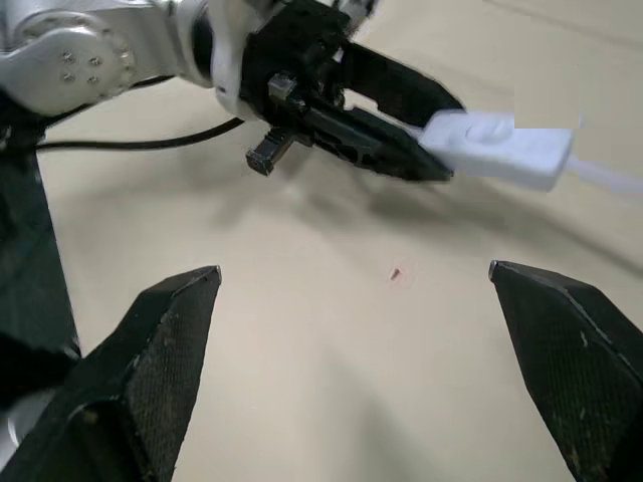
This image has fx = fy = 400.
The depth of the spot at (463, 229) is 208mm.
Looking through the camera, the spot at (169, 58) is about 208mm away.
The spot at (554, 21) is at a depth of 293mm.
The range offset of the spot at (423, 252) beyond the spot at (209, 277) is 111mm.
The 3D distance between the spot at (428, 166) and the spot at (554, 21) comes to 221mm.
